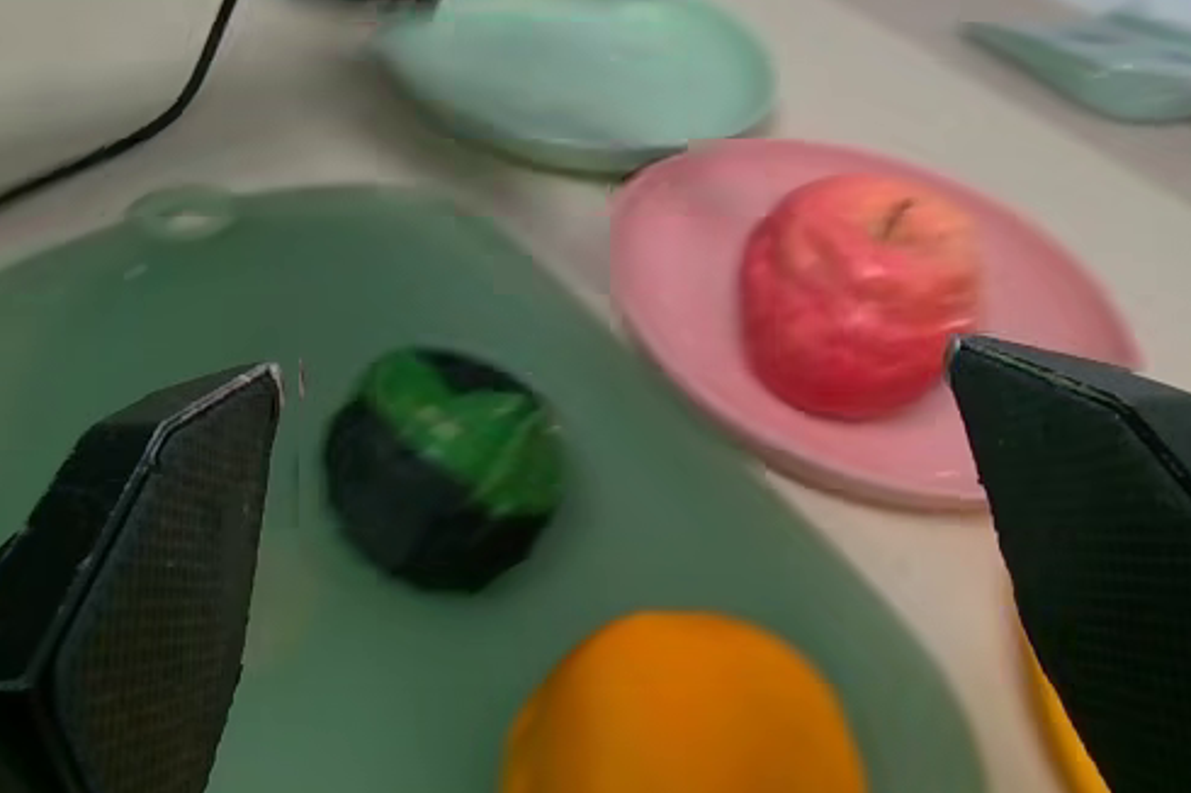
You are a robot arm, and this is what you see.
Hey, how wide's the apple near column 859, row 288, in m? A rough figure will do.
The apple near column 859, row 288: about 0.08 metres.
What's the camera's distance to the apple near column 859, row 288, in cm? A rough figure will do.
Depth: 29 centimetres.
